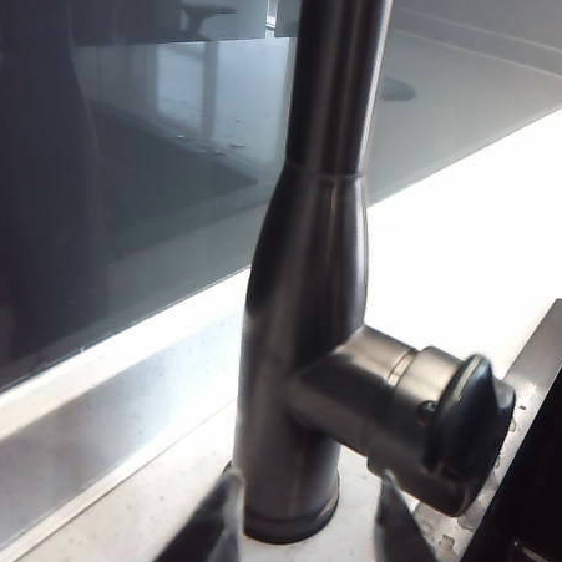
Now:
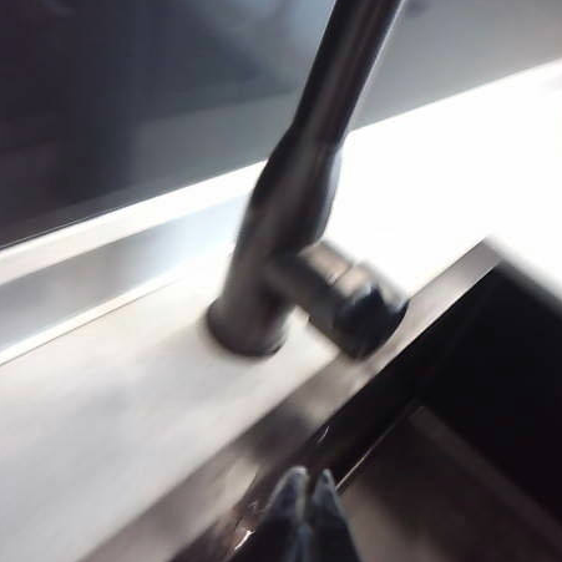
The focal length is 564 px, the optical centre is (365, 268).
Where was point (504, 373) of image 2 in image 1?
out of view
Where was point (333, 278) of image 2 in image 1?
[394, 376]
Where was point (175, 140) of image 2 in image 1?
[142, 249]
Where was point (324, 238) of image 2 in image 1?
[366, 324]
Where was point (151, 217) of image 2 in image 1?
[124, 358]
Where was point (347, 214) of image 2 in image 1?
[382, 311]
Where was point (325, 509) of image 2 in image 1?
on the gripper
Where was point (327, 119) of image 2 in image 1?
[333, 139]
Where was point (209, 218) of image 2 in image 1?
[208, 345]
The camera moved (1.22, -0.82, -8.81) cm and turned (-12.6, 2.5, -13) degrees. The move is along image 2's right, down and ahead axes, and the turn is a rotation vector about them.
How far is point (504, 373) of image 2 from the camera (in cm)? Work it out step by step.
In image 1: out of view, so can't triangulate
Depth ≈ 51.0 cm
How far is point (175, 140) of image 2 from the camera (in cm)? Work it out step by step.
In image 1: (142, 249)
Lens distortion: small
Without the rotation = (142, 249) rotated by (12.6, -2.5, 13) degrees = (128, 65)
Shift in y = 65 - 140 = -75 px
Pixels from centre = 65 - 268 = -203 px
Depth = (focal length * move down - pixels from centre * move ahead) / shift = (564 * (-0.82) - (-203) * (-8.81)) / (-75) = (-462.48 - 1788.43) / (-75) = -2250.91 / (-75) = 30.0 cm
